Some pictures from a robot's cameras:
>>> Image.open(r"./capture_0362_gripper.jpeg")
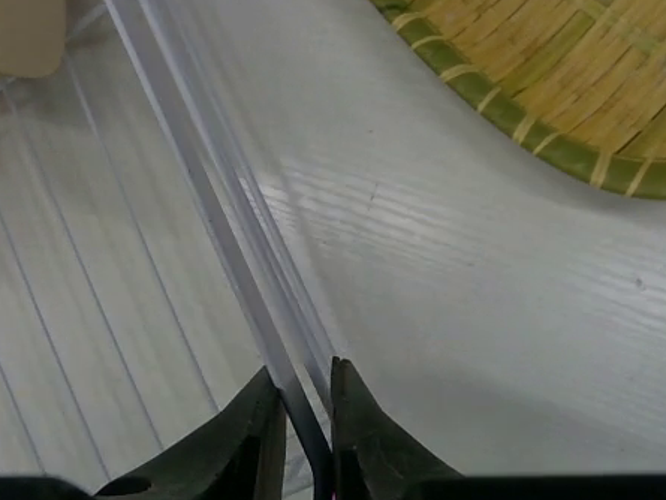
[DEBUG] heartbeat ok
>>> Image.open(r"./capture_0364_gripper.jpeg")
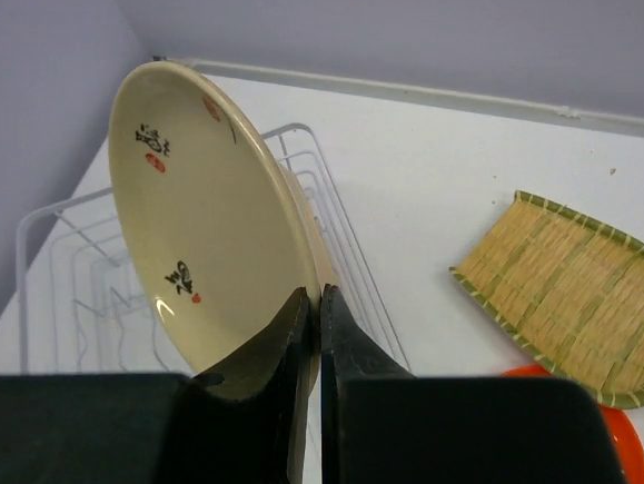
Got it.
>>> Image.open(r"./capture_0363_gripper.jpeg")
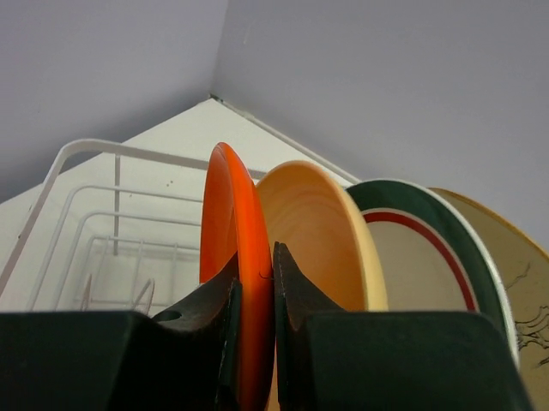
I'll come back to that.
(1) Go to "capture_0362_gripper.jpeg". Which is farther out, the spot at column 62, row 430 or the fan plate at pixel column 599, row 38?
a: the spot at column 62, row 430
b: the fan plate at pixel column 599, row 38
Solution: a
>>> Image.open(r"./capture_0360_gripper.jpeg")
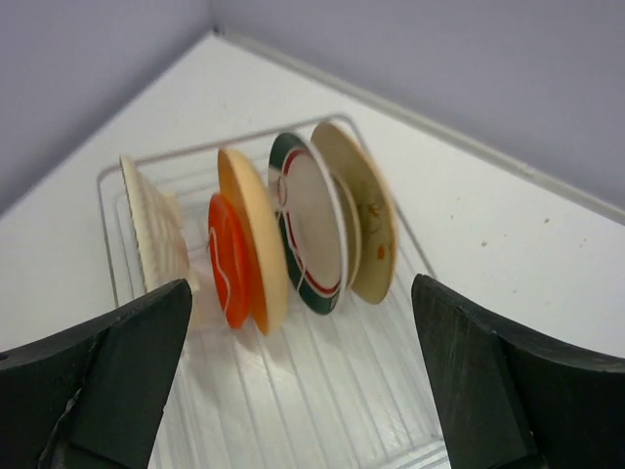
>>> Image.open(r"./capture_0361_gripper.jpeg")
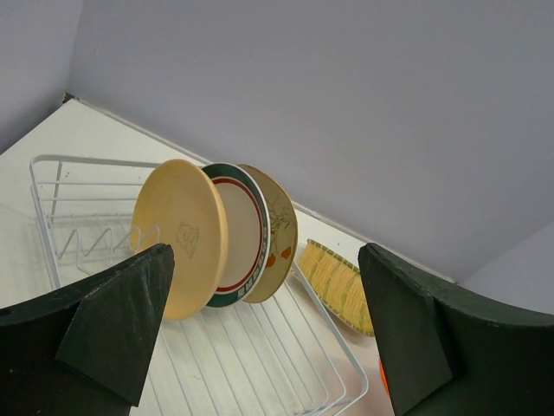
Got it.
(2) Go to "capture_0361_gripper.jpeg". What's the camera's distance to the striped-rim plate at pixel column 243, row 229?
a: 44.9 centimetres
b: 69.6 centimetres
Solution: a
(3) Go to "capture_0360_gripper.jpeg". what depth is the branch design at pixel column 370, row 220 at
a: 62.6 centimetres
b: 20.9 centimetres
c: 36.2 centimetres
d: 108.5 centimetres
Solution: c
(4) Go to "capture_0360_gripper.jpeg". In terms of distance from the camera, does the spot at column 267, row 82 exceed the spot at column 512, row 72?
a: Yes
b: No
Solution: a
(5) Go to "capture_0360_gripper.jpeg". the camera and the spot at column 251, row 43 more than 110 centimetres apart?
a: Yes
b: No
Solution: b
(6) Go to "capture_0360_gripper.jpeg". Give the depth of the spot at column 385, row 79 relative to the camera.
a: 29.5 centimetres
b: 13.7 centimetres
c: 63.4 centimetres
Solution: c
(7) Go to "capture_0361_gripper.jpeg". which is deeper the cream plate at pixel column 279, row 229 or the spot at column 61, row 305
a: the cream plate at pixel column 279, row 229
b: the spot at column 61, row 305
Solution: a
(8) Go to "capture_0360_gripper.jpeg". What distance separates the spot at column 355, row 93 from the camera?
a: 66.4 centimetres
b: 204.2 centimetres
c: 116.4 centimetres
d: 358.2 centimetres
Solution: a
